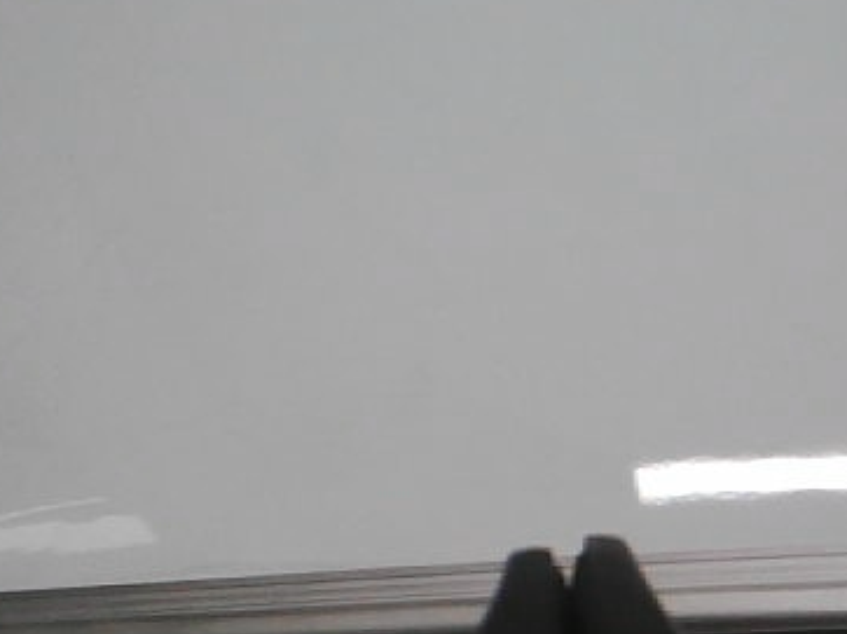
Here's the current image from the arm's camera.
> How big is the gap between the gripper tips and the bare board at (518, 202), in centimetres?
Looks like 22.6 centimeters.
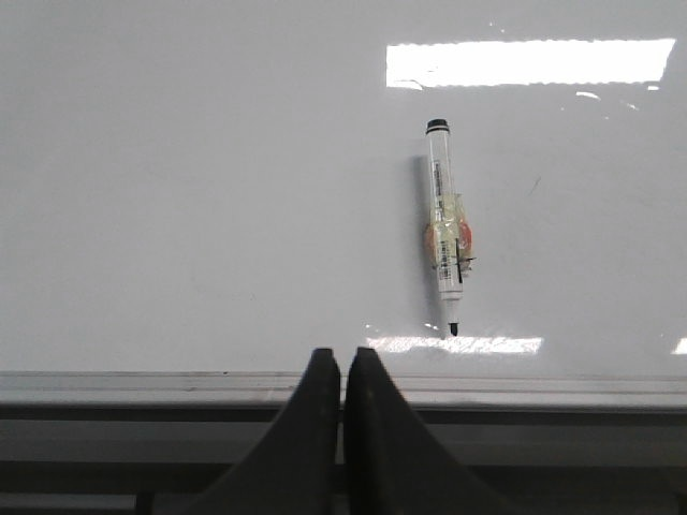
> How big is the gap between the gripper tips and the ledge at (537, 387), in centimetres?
Looks like 25.4 centimeters.
